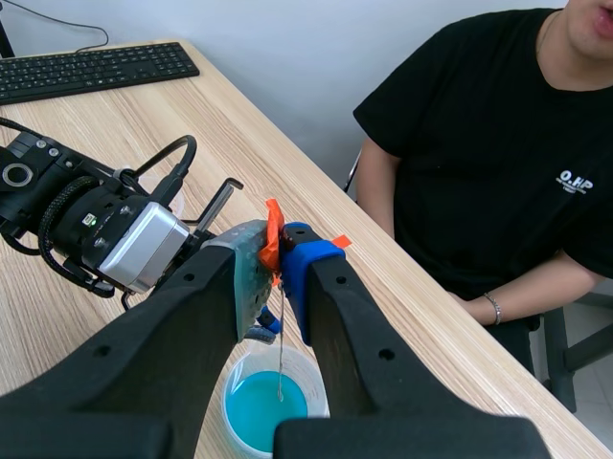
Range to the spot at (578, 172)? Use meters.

The spot at (578, 172) is at a depth of 0.563 metres.

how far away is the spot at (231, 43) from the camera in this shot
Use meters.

The distance between the camera and the spot at (231, 43) comes out to 0.860 metres.

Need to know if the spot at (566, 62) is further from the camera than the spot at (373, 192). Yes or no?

No.

